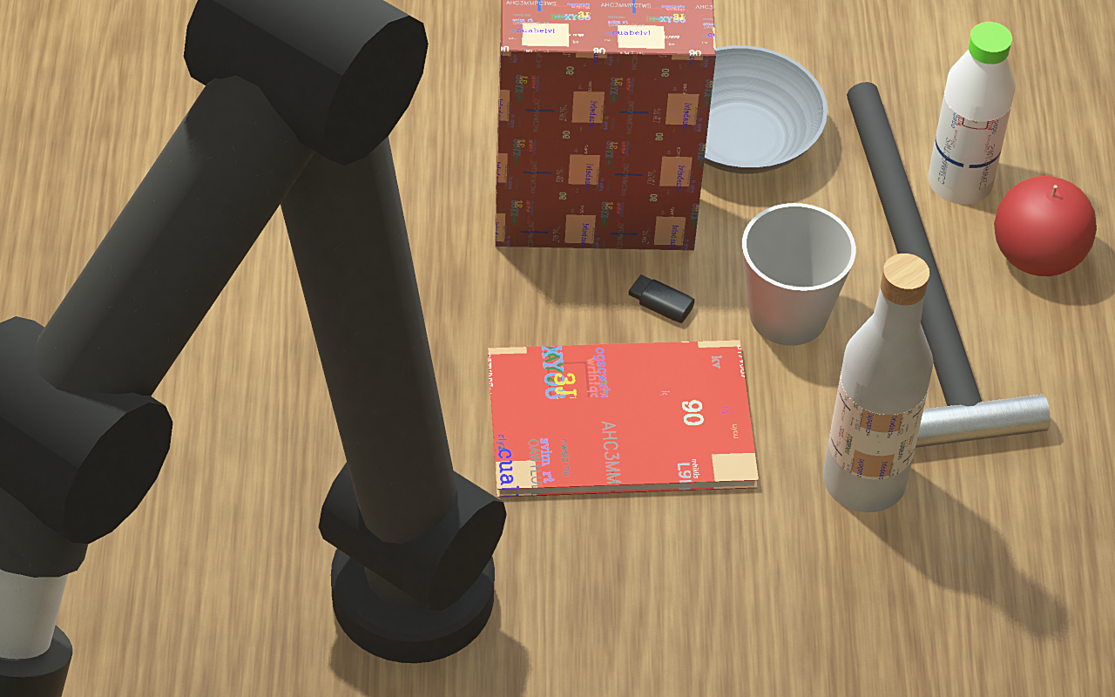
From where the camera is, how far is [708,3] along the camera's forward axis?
212.3cm

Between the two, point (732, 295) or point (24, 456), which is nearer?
point (24, 456)

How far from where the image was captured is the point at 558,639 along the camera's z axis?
2043 millimetres

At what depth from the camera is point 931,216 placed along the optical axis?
2290 mm

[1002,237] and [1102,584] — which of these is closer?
[1102,584]

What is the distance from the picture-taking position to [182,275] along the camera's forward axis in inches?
59.96

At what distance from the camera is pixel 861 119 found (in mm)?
2321

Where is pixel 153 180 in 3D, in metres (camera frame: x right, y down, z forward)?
(-0.205, -0.085, 1.527)

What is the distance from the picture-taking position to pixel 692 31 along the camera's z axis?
2106mm

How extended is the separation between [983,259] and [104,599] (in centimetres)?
70.8

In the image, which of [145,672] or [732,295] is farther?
[732,295]

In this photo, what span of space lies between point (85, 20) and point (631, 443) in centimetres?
59.4

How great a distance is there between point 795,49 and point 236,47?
0.960m

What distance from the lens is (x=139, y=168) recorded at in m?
2.291

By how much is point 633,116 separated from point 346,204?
57.2 cm

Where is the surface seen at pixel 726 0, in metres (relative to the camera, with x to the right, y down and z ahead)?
(0.136, -0.281, 2.424)

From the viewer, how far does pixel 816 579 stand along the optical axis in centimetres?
208.1
